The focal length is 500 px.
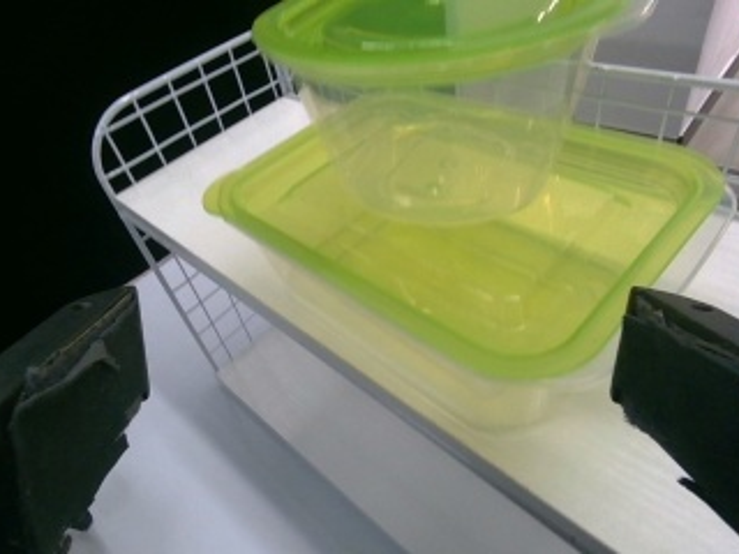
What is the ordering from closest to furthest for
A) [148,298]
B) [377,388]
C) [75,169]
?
[377,388] → [148,298] → [75,169]

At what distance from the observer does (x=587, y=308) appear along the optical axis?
0.136 metres

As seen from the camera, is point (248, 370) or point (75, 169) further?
point (75, 169)

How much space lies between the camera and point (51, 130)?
0.941 metres

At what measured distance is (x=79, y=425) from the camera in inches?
2.67

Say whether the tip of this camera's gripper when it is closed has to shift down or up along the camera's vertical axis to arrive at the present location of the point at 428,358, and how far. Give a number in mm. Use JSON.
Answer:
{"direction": "down", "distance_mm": 23}

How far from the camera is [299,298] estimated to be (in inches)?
8.53

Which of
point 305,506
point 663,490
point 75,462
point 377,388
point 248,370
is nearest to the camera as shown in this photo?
point 75,462

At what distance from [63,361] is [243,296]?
16.9 centimetres

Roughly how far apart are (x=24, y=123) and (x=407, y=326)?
104.6 centimetres

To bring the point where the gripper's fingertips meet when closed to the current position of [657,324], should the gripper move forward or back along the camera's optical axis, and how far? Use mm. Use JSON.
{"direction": "back", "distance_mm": 29}

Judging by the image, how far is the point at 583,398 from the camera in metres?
0.164

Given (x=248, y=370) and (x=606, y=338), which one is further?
(x=248, y=370)

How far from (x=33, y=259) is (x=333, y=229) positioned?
3.428 feet

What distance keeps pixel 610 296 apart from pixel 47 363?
0.123 metres

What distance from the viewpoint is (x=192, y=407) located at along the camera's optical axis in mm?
429

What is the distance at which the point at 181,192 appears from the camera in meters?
0.301

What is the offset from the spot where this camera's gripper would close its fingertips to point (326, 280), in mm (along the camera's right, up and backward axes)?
(-14, 5, -39)

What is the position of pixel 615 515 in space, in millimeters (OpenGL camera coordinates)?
(66, -64, -139)

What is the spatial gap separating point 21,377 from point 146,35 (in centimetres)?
119.1

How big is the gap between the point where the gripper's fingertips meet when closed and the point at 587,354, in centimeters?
5.1

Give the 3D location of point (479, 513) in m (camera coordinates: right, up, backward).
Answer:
(0.069, -0.149, -0.321)

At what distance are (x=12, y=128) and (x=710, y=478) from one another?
3.626 ft

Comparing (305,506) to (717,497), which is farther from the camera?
(305,506)

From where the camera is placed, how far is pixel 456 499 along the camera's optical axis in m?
0.329

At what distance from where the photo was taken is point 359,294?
14.4 cm

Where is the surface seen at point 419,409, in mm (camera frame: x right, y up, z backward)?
(16, -44, -169)
